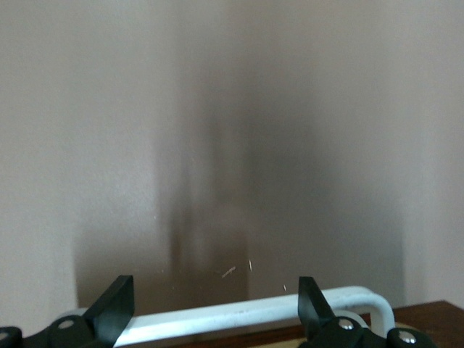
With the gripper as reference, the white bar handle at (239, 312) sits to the right.
